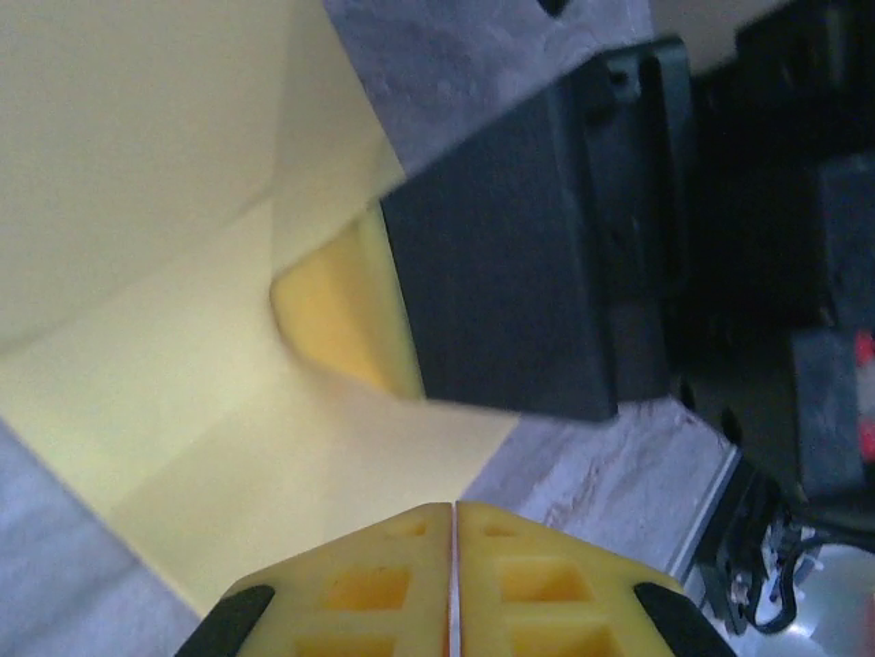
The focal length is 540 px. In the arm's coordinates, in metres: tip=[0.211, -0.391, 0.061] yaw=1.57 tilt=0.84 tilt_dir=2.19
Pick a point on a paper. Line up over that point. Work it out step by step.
Paper: pixel (153, 386)
Where the gripper would land: (322, 477)
Offset right in the image ≈ -0.036 m
Offset up in the image ≈ 0.024 m
Image right, in the arm's axes = (cos(yaw), sin(yaw)) = (cos(1.57), sin(1.57)) = (0.001, 1.000)
Image up, in the arm's axes = (-sin(yaw), cos(yaw)) = (-1.000, 0.001)
Move = offset right × image right + offset up × image up = -0.036 × (0.001, 1.000) + 0.024 × (-1.000, 0.001) = (-0.024, -0.036) m
New position = tip + move = (0.211, -0.391) + (-0.024, -0.036) = (0.187, -0.427) m
Length of the move = √((-0.024)² + (-0.036)²) = 0.043 m
Lined up to begin with (within 0.02 m)? 0.043 ≥ 0.02, so no
